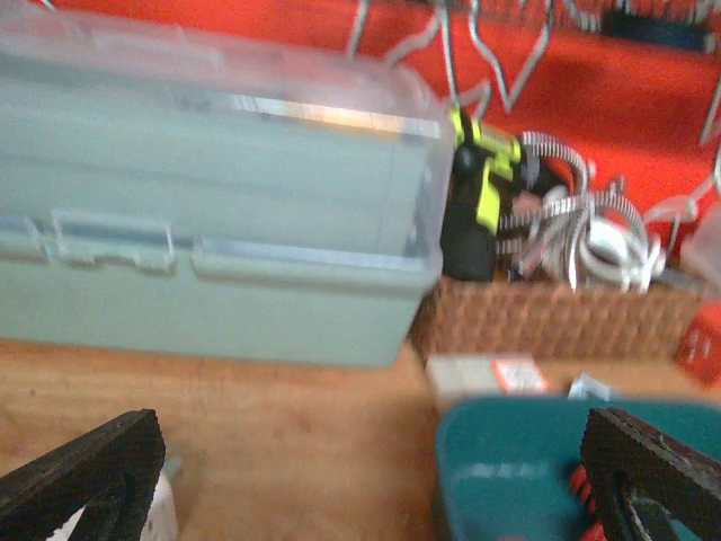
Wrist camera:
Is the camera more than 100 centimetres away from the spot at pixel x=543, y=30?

No

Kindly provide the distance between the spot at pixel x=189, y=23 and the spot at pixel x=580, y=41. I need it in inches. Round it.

About 16 inches

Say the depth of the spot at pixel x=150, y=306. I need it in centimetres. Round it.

About 31 centimetres

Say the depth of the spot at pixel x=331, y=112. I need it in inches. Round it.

About 10 inches

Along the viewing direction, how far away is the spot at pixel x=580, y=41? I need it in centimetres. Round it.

About 45 centimetres

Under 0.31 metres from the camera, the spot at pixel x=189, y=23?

No

